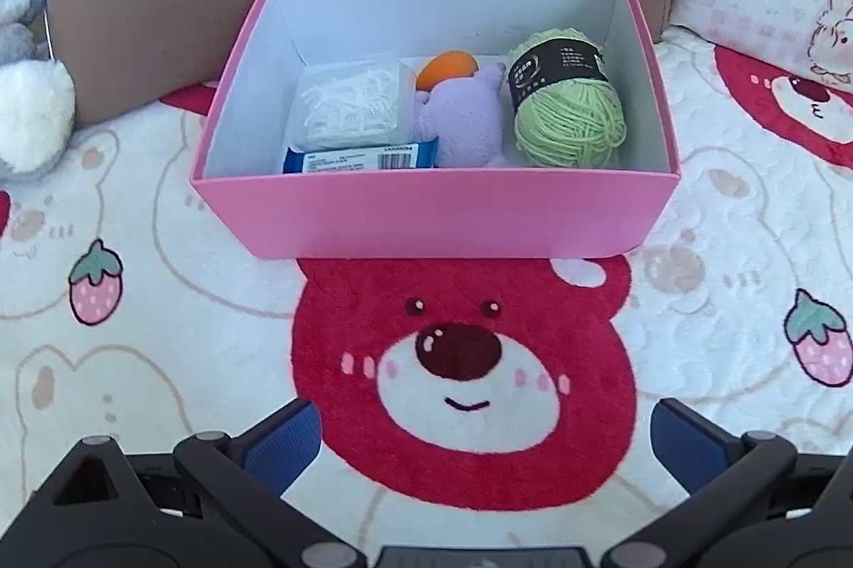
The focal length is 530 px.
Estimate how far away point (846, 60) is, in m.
0.413
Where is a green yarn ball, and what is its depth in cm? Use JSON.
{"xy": [570, 118], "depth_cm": 33.1}
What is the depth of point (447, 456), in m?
0.307
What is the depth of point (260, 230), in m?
0.323
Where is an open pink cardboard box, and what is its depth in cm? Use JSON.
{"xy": [433, 214], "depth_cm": 30.6}
